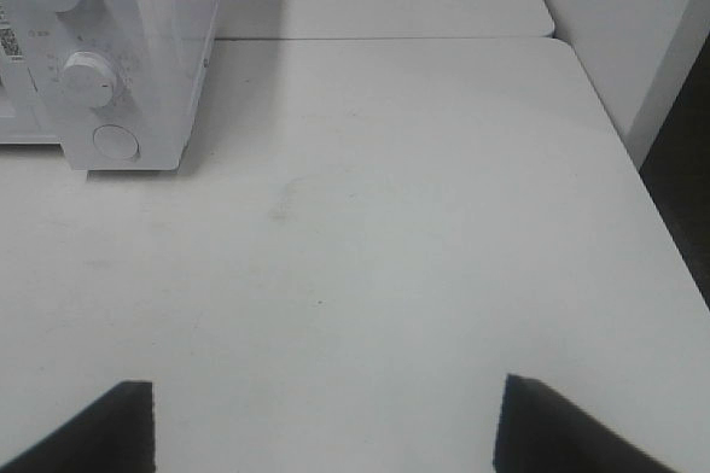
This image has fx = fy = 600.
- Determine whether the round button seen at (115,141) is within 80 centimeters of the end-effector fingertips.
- Yep
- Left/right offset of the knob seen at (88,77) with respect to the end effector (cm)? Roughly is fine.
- Left 16 centimeters
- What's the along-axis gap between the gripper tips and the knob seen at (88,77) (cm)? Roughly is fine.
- Roughly 35 centimeters
